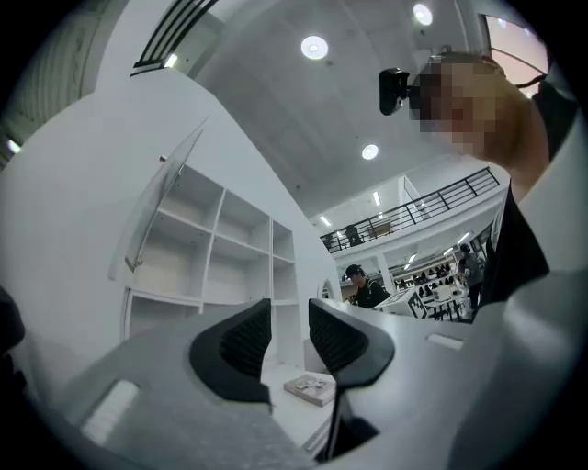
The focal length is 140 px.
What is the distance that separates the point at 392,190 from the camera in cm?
513.1

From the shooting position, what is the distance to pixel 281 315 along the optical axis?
1.035 m

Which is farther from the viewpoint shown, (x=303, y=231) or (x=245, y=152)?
(x=303, y=231)

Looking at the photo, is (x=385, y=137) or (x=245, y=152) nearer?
(x=245, y=152)

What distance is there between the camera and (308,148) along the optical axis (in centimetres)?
444.0

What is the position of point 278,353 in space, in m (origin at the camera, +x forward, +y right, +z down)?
(0.910, -0.112, 0.980)

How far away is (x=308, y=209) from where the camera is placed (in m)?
6.519

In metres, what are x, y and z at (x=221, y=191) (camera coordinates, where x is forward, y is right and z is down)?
(0.786, -0.437, -0.258)

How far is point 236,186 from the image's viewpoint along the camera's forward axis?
4.031 feet

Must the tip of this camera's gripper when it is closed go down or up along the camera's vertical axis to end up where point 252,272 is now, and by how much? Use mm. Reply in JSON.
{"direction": "down", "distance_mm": 231}

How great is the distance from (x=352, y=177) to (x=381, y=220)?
7.118 feet

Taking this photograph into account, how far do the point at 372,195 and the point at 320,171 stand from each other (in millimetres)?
2556

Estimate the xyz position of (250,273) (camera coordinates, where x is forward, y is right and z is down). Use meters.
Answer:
(0.967, -0.309, 0.294)

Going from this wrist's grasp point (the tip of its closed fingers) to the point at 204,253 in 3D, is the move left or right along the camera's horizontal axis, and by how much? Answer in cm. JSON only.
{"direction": "left", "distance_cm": 43.4}

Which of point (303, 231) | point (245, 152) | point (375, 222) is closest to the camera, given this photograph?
point (245, 152)

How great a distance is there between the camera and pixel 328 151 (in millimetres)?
4496

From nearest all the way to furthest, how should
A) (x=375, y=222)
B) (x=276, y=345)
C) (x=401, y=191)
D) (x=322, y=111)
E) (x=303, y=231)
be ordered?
1. (x=276, y=345)
2. (x=303, y=231)
3. (x=322, y=111)
4. (x=375, y=222)
5. (x=401, y=191)

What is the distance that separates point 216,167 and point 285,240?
92.2 cm

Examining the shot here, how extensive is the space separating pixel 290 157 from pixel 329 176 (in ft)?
5.823

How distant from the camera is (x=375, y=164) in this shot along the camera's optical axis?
4672 millimetres

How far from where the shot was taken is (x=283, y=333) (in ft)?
3.165

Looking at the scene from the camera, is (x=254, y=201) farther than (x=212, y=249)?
Yes

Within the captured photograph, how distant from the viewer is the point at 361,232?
466.2cm

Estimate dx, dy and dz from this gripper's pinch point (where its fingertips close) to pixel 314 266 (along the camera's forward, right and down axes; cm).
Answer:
(189.4, 31.6, 44.7)

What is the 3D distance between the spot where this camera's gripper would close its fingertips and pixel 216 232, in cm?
67.5

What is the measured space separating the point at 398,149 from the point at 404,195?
2185 millimetres

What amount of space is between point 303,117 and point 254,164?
3459 mm
